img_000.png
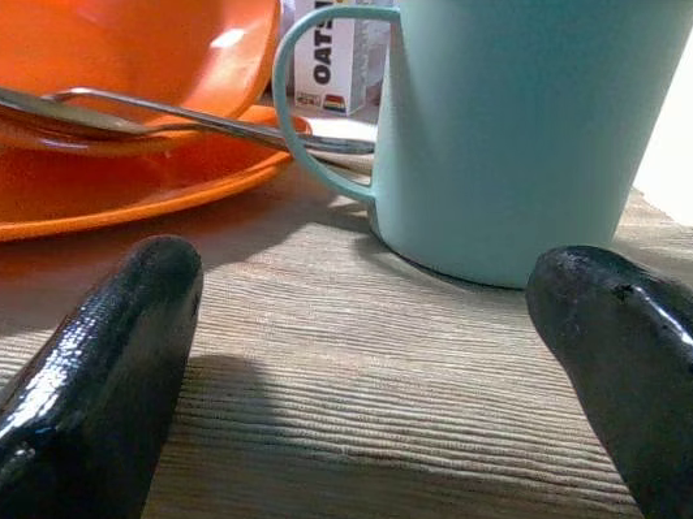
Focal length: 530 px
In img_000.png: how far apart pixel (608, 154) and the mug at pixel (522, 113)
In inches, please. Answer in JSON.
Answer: {"result_in": 1.1}
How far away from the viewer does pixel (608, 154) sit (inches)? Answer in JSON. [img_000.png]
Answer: {"result_in": 5.5}
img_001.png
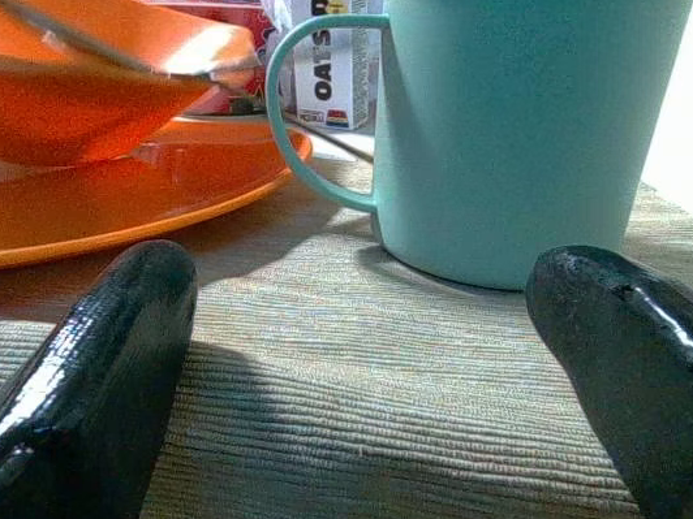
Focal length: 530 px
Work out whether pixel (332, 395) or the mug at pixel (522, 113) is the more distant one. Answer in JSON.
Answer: {"result": "mug at pixel (522, 113)"}
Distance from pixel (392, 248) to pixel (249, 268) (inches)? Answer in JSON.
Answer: {"result_in": 1.8}
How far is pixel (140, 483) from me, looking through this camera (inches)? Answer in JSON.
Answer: {"result_in": 2.8}
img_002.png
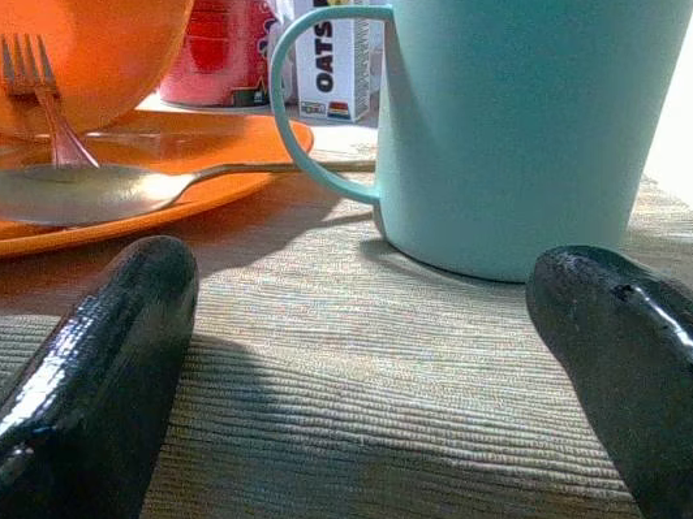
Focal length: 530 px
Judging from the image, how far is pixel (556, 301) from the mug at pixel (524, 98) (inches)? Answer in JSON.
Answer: {"result_in": 2.3}
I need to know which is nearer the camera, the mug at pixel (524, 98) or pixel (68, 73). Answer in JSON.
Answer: {"result": "mug at pixel (524, 98)"}
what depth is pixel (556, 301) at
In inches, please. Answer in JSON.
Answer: {"result_in": 3.7}
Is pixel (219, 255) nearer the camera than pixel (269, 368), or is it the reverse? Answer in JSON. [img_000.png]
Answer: {"result": "pixel (269, 368)"}
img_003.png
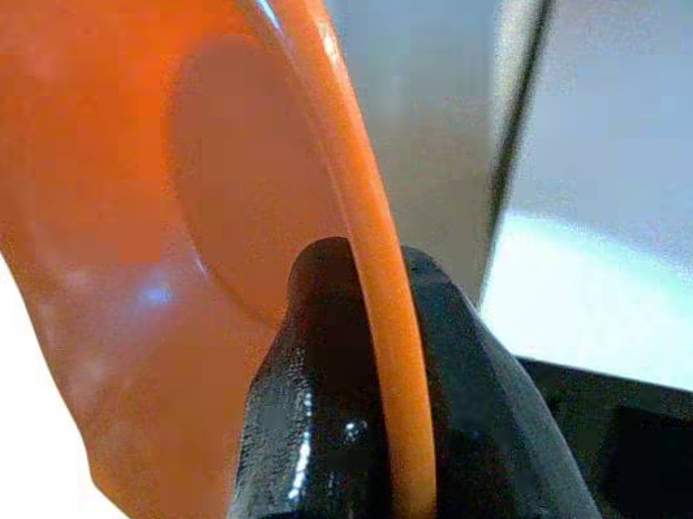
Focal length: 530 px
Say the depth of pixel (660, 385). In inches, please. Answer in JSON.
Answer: {"result_in": 7.2}
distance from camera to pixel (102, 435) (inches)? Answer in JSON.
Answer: {"result_in": 7.6}
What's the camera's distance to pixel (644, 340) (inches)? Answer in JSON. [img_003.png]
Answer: {"result_in": 7.9}
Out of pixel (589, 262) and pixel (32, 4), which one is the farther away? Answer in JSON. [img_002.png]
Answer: {"result": "pixel (32, 4)"}
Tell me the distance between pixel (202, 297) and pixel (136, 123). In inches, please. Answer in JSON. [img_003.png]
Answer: {"result_in": 2.4}
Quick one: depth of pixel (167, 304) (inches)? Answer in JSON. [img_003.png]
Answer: {"result_in": 7.2}
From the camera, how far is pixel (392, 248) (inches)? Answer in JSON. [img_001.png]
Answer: {"result_in": 6.4}
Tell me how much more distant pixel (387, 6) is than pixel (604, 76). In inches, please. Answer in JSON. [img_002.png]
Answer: {"result_in": 0.8}
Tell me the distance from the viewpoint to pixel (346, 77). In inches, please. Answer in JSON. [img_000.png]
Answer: {"result_in": 14.8}
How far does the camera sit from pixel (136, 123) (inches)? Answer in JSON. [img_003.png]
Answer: {"result_in": 6.3}
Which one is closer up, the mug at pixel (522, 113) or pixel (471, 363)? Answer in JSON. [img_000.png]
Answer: {"result": "pixel (471, 363)"}
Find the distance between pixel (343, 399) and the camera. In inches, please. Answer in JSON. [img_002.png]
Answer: {"result_in": 3.7}
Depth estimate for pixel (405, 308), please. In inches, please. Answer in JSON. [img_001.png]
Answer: {"result_in": 5.1}
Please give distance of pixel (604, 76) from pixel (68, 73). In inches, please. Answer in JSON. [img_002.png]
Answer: {"result_in": 9.5}
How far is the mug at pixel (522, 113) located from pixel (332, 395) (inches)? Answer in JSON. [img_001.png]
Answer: {"result_in": 3.2}
